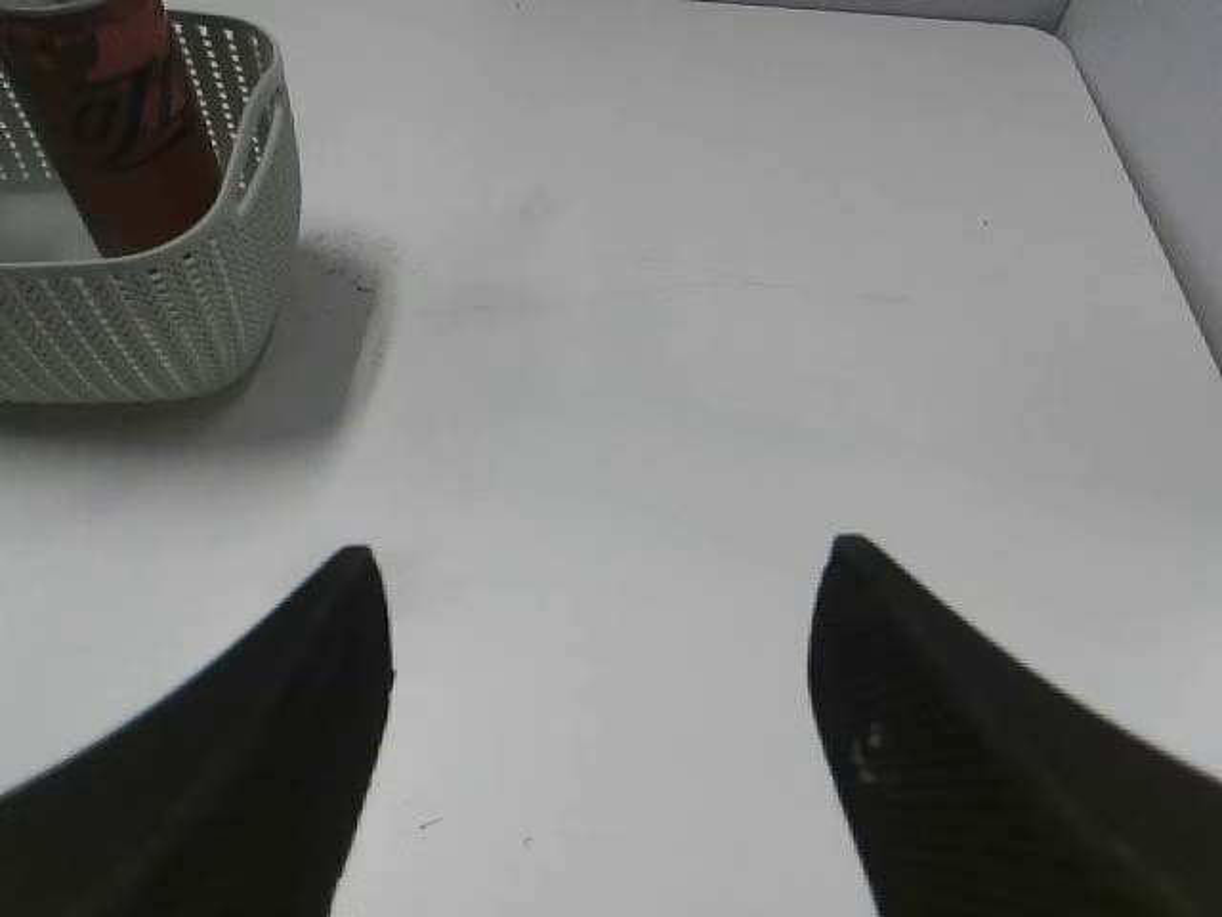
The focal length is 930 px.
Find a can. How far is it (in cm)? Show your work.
Pixel: (121, 134)
Endpoints: (39, 139), (192, 85)
Apparent span = √((192 − 39)² + (139 − 85)²) = 162 px
Physical span ≈ 5.3 cm
Distance = focal length × physical span / apparent span = 930 × 5.3 / 162 = 30.4 cm
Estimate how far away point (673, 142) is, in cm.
52.7
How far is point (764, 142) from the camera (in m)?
0.530
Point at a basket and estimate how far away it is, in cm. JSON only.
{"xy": [155, 287], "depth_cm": 30.6}
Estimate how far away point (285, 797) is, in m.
0.085
